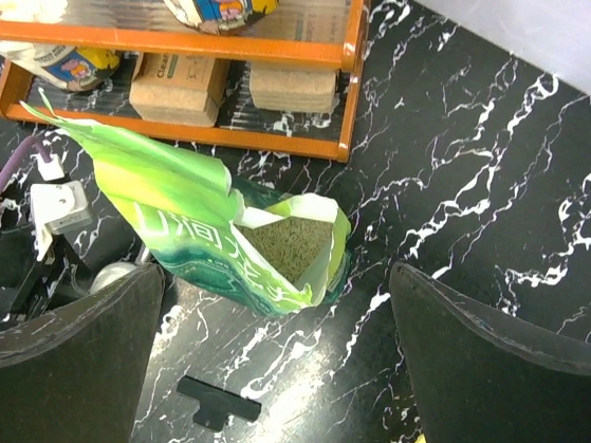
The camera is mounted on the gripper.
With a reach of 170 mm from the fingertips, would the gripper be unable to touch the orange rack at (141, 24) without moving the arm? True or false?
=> true
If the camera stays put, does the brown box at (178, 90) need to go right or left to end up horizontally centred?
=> right
